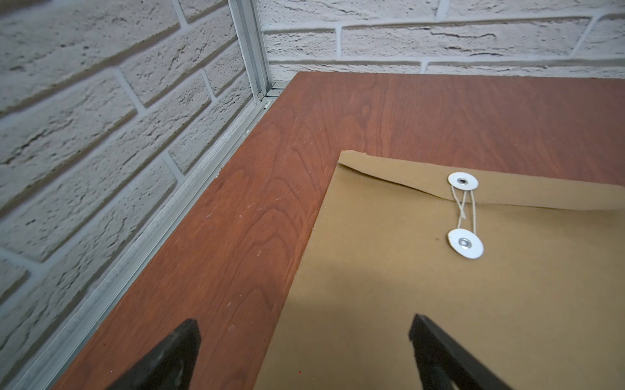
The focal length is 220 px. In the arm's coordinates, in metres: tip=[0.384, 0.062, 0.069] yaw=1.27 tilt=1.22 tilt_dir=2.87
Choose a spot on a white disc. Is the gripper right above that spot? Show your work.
White disc: at (465, 242)
Spot straight below the gripper: (316, 353)
Error right in the picture ≈ 0.117 m
Error up in the picture ≈ 0.065 m
Picture right, in the arm's axes = (cos(yaw), sin(yaw)) = (cos(1.27), sin(1.27)) = (0.296, 0.955)
Picture up, in the arm's axes = (-sin(yaw), cos(yaw)) = (-0.955, 0.296)
Move = error right * picture right + error up * picture up = 0.117 * (0.296, 0.955) + 0.065 * (-0.955, 0.296) = (-0.027, 0.131) m
New position = tip + move = (0.384, 0.062) + (-0.027, 0.131) = (0.357, 0.193) m
Distance to move = sqrt((-0.027)^2 + 0.131^2) = 0.134 m
Lined up (within 0.02 m)? 0.134 >= 0.02, so no
